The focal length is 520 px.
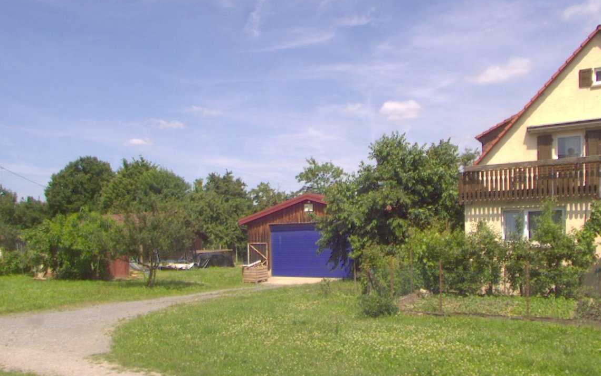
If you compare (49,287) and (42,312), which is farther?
(49,287)

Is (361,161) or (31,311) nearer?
(31,311)

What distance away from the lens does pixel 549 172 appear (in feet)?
58.6

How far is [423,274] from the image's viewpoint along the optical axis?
21.3 meters

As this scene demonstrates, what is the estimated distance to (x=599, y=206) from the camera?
54.7 ft

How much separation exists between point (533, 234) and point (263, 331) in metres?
12.1

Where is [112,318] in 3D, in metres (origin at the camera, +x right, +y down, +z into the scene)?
(-5.24, 3.49, 14.07)

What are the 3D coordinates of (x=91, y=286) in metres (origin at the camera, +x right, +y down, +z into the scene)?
(-9.27, 4.17, 22.51)

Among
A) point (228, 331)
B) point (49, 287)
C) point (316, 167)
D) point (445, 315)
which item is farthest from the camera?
point (316, 167)

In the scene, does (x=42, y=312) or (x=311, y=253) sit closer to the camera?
(x=42, y=312)

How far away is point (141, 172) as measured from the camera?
200 ft

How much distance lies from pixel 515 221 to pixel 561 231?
269 cm

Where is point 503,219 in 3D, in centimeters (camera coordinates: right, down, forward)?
(737, 113, 1887)

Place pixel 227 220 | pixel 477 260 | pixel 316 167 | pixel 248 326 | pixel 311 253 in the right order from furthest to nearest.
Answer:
pixel 316 167, pixel 227 220, pixel 311 253, pixel 477 260, pixel 248 326

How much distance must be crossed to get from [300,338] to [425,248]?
8779 mm

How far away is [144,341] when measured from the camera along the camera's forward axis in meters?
9.34

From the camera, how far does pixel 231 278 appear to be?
101 ft

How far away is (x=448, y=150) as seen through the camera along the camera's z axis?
1062 inches

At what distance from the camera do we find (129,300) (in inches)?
764

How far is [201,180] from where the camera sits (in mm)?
72042

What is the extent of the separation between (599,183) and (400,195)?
7975 mm

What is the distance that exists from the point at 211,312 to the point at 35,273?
21.9 m

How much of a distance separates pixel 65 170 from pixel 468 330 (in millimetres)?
65573
